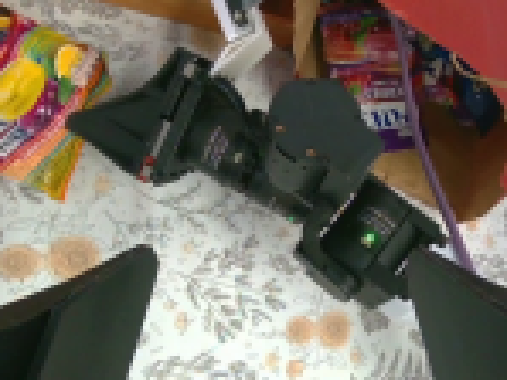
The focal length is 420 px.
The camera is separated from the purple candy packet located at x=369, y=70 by 44.8 cm.
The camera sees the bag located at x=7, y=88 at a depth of 31.6 cm.
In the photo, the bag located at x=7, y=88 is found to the left of the gripper.
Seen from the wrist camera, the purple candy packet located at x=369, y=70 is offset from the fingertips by 8.9 cm to the right.
